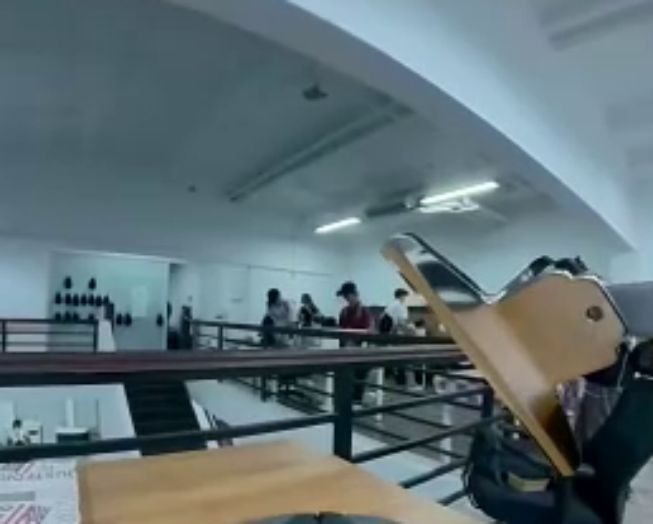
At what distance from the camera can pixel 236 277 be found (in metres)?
6.836

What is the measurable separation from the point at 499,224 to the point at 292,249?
3.619 meters

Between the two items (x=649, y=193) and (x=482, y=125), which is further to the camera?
(x=649, y=193)

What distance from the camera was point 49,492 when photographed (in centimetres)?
48.0

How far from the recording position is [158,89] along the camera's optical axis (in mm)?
4423

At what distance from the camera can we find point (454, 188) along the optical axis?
19.878ft

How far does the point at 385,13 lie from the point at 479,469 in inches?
89.55

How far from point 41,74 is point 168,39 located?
1675 millimetres

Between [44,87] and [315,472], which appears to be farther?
[44,87]

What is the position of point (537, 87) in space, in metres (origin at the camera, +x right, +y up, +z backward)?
(1.772, 1.535, -2.989)

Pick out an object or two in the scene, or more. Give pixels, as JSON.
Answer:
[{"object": "clip", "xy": [504, 353]}]

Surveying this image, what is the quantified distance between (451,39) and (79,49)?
3689mm

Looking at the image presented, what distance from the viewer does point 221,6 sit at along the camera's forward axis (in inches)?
56.55

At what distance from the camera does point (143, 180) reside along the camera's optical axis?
6293 millimetres

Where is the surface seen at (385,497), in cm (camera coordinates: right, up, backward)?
(12.1, -46.1, -66.0)

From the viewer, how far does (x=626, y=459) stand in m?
1.215

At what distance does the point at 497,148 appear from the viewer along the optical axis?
257.4 cm

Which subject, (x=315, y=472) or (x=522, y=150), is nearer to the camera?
(x=315, y=472)
